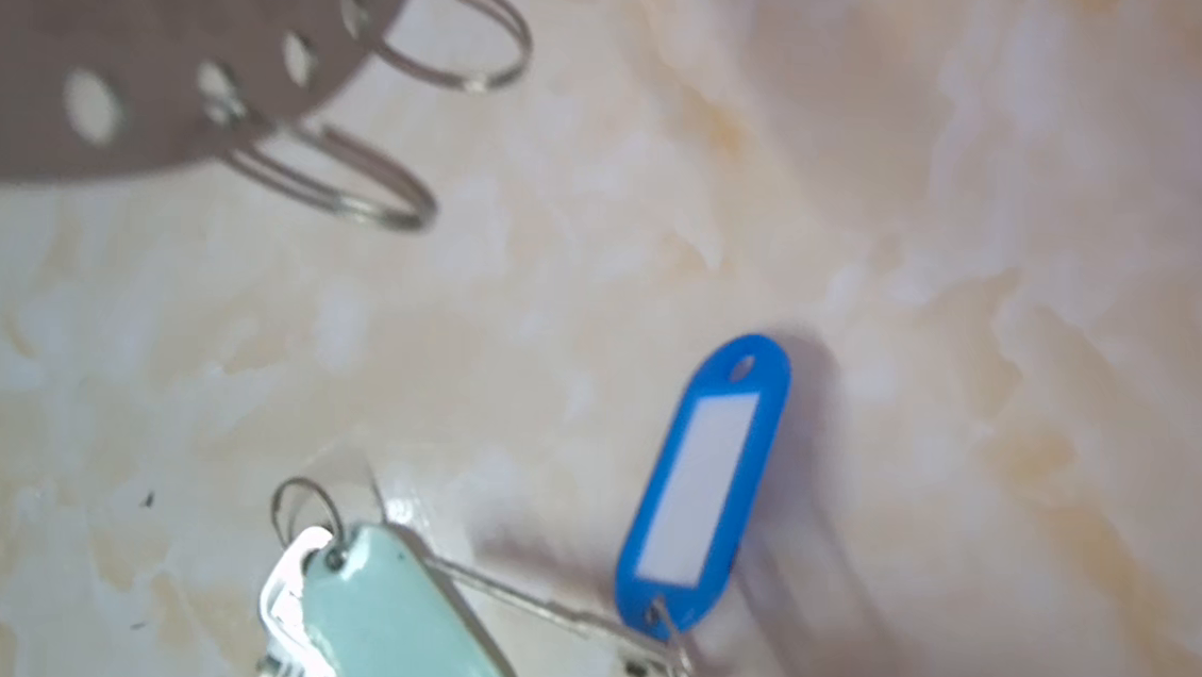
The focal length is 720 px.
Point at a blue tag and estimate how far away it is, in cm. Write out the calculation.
Position in the image: (690, 524)
Edges: (657, 466), (753, 503)
Size in the image = √((753 - 657)² + (503 - 466)²) = 103 px
Physical size ≈ 1.8 cm
Distance = focal length · physical size / size in the image = 720 · 1.8 / 103 = 12.6 cm
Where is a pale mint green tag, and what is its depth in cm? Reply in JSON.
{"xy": [400, 634], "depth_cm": 12.8}
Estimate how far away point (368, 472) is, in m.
0.138
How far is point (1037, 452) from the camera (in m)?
0.117
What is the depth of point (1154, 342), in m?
0.117
